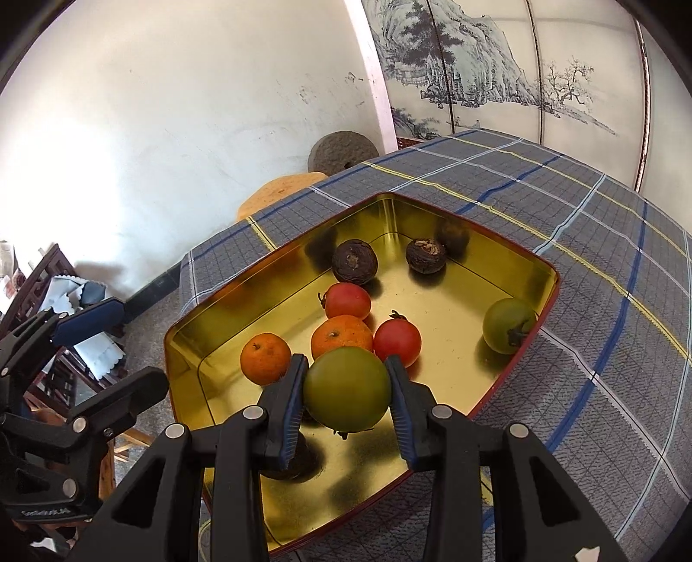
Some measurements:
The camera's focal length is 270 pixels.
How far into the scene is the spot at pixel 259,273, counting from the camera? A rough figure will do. About 8 in
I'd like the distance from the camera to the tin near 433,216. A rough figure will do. About 8 in
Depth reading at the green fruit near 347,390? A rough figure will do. About 4 in
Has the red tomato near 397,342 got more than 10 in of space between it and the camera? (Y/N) N
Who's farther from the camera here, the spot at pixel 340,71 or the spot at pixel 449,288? The spot at pixel 340,71
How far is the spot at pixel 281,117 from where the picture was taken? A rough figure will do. About 48 in
